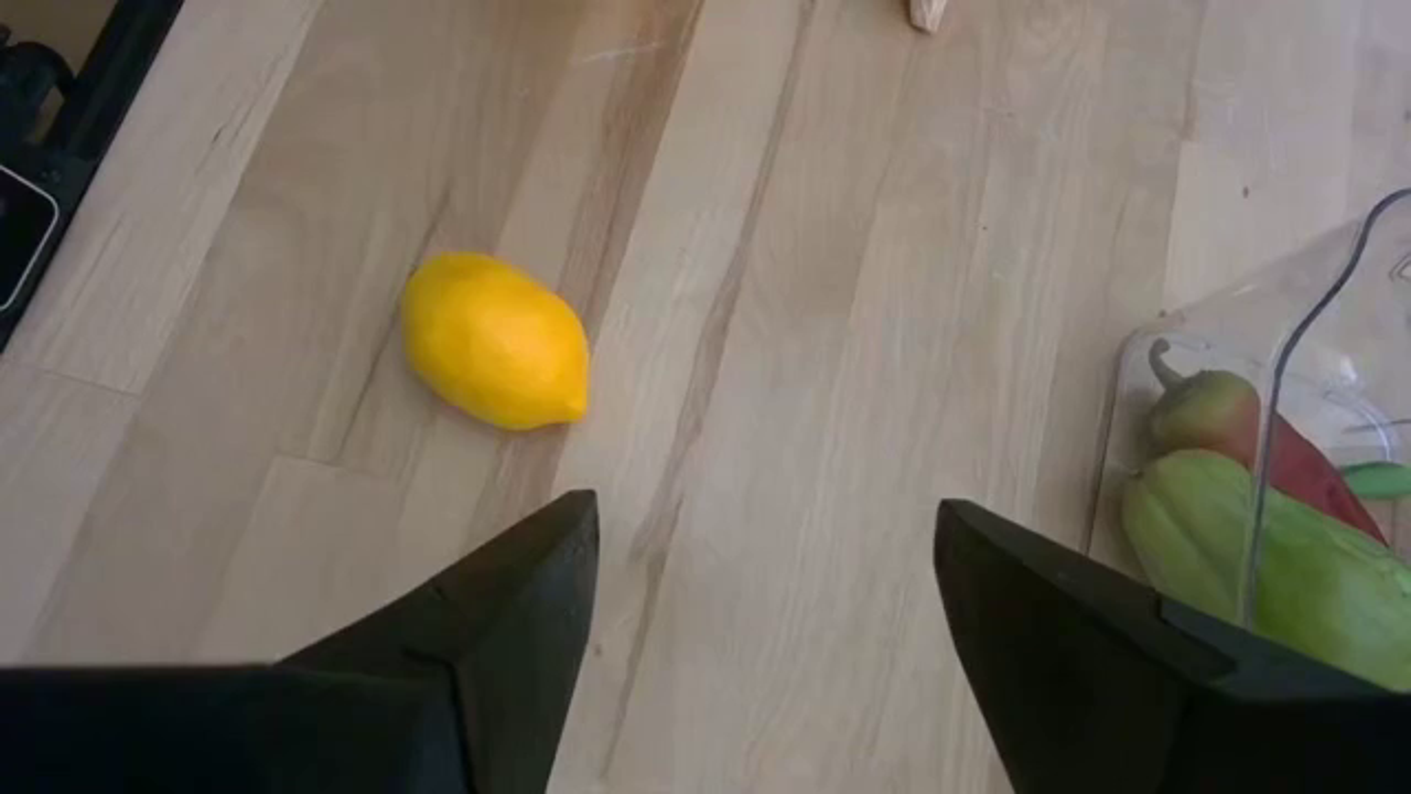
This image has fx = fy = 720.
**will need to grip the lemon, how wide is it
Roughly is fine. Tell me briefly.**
Around 64 mm across.

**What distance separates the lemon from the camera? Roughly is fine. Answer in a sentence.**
That's 219 mm.

